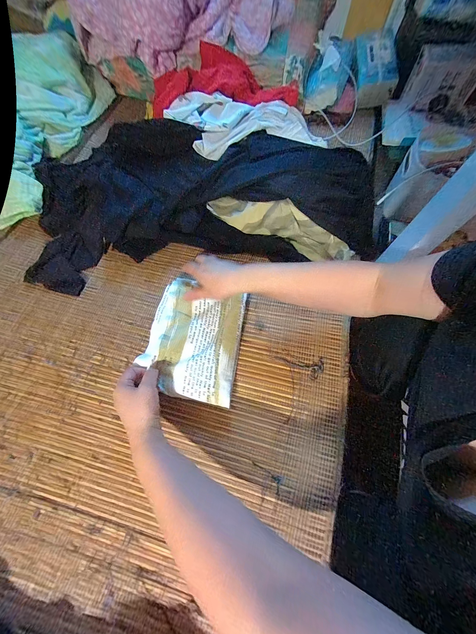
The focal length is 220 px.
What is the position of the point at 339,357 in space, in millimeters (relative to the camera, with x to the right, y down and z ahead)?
(173, 68, 374)

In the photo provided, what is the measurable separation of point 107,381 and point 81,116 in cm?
73.0

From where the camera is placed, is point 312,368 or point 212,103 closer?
point 312,368

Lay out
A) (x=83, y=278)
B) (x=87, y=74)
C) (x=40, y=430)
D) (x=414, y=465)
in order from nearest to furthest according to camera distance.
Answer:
(x=414, y=465) → (x=40, y=430) → (x=83, y=278) → (x=87, y=74)

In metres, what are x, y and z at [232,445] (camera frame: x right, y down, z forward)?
(-0.009, 0.203, 0.348)

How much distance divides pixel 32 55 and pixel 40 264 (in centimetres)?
54.5

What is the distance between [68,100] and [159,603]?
3.481ft

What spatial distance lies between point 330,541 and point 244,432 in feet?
0.549

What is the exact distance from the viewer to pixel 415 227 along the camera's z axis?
29.8 centimetres

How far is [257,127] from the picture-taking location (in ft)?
1.506

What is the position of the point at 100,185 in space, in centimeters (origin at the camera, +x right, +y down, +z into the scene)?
(-31.8, -30.4, 50.9)

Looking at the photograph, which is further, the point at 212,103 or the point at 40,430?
the point at 212,103

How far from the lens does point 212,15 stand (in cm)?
55.4

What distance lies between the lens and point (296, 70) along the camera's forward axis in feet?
1.793

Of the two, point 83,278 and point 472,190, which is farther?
point 83,278

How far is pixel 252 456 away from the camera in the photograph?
1.113 feet

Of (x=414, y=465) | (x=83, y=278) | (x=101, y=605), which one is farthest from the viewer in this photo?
(x=83, y=278)

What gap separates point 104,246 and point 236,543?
0.551 metres

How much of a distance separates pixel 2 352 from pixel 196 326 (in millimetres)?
356

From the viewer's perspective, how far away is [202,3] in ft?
1.779

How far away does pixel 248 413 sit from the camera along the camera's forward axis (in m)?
0.364

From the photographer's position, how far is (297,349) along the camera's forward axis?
39.1 centimetres

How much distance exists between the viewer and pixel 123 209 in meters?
0.485
